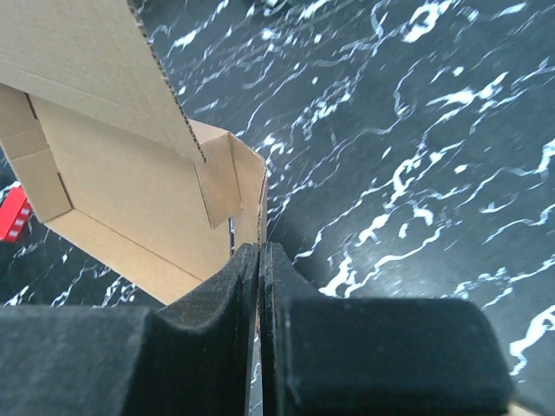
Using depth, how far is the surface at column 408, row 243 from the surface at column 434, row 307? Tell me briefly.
They're about 9.9 inches apart.
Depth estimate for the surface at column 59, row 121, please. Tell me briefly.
About 9.9 inches.
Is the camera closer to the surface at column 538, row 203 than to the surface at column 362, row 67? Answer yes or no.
Yes
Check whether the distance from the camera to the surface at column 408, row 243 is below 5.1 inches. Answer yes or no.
No
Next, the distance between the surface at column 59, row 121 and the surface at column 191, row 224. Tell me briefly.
Approximately 5.1 inches.
